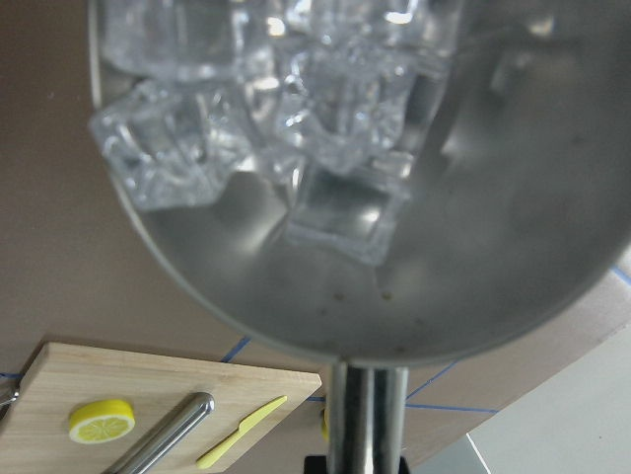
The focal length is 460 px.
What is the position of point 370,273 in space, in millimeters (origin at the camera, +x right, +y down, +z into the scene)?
(15, 10, 125)

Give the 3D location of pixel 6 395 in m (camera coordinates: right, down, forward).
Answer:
(-0.279, 0.144, 0.408)

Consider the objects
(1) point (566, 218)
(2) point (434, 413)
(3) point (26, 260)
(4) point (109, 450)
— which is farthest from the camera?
(2) point (434, 413)

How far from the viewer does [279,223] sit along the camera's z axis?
0.14 meters

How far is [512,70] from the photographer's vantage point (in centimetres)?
13.7

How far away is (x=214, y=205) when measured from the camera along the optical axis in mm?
144

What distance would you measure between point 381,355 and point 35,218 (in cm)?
29.7

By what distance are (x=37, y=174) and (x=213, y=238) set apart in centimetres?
20.3

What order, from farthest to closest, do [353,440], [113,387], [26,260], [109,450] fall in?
[109,450] → [113,387] → [26,260] → [353,440]

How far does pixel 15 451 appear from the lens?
17.86 inches

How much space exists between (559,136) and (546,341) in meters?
0.81

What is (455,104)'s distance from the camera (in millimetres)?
142

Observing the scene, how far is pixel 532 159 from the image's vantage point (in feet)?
0.44

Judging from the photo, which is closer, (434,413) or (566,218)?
(566,218)

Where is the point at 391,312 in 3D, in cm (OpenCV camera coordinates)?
(1.8, 1.8, 10.8)

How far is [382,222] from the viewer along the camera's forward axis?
137mm

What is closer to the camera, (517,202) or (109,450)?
(517,202)

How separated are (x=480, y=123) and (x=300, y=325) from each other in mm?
86

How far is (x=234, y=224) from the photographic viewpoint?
14.3cm

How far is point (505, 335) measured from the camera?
12.0cm

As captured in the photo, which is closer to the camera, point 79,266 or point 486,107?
point 486,107

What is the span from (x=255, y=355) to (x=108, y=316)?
0.586 feet

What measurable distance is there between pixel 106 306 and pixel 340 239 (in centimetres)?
31.0
